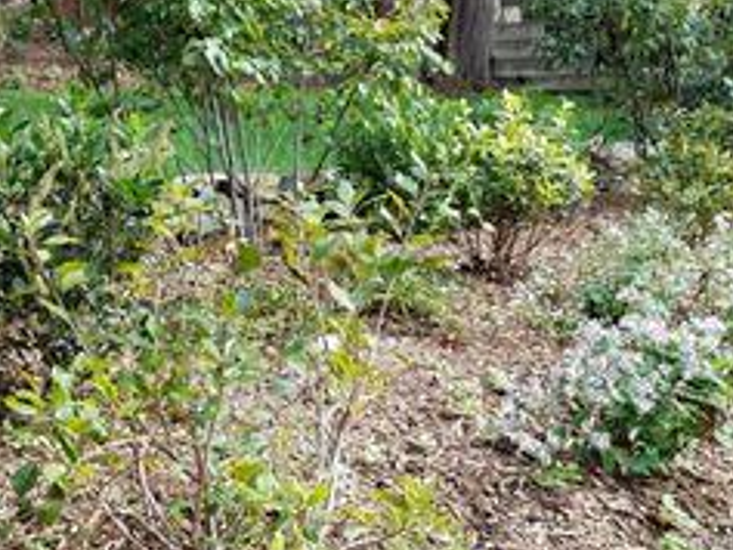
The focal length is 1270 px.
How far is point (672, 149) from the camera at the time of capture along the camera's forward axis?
5.75m

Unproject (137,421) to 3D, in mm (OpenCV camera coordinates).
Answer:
(-405, 259, 2223)

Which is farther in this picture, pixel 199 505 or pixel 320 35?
pixel 320 35

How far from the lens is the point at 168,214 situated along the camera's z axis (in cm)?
245

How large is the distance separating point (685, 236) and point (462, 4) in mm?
6240

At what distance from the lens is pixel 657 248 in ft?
14.1

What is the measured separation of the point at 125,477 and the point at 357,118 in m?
2.28

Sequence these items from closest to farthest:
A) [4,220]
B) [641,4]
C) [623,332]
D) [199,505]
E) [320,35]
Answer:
[199,505], [4,220], [623,332], [320,35], [641,4]

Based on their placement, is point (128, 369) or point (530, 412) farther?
point (530, 412)

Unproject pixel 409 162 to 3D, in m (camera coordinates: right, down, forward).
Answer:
(0.17, -0.45, 5.03)

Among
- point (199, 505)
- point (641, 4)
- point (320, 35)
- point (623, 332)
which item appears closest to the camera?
point (199, 505)

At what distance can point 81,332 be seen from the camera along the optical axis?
2408mm

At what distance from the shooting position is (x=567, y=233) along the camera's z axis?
5.65 metres

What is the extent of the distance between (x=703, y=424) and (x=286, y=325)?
48.5 inches

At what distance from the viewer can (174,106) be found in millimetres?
4173

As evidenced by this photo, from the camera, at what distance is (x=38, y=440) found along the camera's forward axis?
8.93 ft

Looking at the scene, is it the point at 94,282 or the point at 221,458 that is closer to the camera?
the point at 221,458

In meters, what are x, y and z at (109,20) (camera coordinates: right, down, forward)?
(-0.81, -0.81, 3.91)

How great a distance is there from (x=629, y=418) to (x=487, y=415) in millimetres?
350

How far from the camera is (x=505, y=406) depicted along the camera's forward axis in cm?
314

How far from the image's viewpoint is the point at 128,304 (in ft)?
9.05

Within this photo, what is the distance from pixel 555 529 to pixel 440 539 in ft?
1.01

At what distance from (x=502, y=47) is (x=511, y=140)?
26.8 ft
